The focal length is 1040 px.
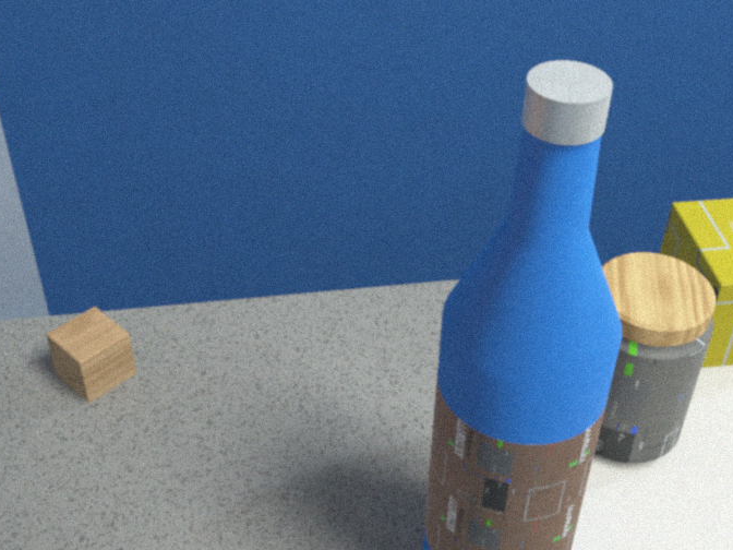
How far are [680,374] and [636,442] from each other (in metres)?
0.056

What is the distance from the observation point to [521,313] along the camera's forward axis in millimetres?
404

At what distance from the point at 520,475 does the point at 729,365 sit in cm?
29.2

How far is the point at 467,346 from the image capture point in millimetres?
420

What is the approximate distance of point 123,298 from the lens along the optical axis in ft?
3.362

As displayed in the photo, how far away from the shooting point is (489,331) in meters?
0.412

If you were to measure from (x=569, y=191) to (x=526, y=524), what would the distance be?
170mm

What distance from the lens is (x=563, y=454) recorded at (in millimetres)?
443

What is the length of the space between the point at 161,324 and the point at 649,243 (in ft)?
1.902

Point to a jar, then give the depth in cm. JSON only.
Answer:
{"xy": [653, 354], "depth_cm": 55.6}

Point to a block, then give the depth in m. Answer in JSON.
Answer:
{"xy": [92, 354], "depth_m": 0.633}

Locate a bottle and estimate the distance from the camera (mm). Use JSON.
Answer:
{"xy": [528, 341], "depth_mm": 406}

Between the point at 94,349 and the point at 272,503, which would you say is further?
the point at 94,349

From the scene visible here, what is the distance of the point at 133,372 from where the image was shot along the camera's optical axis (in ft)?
2.193

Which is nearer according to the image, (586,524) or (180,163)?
(586,524)

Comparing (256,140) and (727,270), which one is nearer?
(727,270)

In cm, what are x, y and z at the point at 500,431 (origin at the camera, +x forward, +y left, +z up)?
(43.3, -5.6, -6.5)

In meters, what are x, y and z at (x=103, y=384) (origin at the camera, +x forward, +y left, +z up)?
(0.652, 0.166, -0.069)

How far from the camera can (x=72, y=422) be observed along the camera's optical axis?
639mm

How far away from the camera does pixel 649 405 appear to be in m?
0.579
